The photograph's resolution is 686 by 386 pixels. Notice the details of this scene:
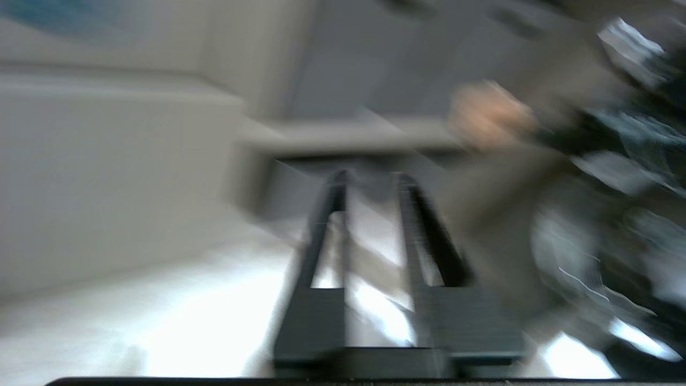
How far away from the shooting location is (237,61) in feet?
1.324

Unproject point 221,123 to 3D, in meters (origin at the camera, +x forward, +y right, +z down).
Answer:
(0.469, -0.163, -0.102)

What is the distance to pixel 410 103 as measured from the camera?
645mm

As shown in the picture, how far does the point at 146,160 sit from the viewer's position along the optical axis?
0.484 meters

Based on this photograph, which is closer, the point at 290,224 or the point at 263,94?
the point at 263,94

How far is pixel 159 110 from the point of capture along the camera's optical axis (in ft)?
1.368

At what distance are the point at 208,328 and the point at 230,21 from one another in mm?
684

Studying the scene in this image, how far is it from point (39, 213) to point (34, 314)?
353mm

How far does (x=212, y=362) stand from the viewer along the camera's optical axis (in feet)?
2.514

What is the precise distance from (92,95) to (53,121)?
57 mm

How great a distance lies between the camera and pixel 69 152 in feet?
1.391

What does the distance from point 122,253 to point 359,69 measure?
0.572 metres

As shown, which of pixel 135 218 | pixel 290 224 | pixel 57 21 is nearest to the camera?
pixel 57 21

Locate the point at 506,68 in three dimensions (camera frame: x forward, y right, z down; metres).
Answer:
(0.639, 0.305, -0.240)

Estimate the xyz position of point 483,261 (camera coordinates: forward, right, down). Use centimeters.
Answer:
(108.8, 44.2, 19.8)

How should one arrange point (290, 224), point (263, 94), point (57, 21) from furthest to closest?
point (290, 224)
point (263, 94)
point (57, 21)

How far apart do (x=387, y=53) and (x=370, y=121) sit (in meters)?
0.162

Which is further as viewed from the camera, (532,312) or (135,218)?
(532,312)

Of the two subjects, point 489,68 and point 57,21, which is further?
point 489,68

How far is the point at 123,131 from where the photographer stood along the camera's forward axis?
0.425 m

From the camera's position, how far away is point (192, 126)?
0.457 metres

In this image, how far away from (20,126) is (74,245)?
0.307 meters

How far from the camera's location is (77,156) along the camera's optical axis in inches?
17.07
